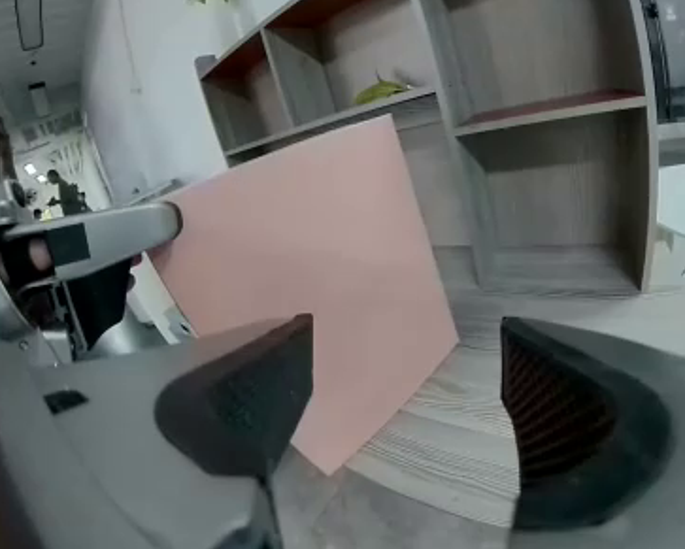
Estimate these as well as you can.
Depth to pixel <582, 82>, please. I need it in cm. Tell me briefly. Roughly 25.1 cm.
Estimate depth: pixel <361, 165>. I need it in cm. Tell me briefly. Depth: 24.7 cm.
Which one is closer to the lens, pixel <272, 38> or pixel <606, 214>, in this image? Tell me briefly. Closer: pixel <606, 214>
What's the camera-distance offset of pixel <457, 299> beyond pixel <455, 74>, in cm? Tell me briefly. It's 13.8 cm farther away.
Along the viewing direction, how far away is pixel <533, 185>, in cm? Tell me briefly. It's roughly 40.2 cm from the lens.
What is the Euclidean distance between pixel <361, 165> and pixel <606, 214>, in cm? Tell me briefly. My estimate is 43.7 cm.
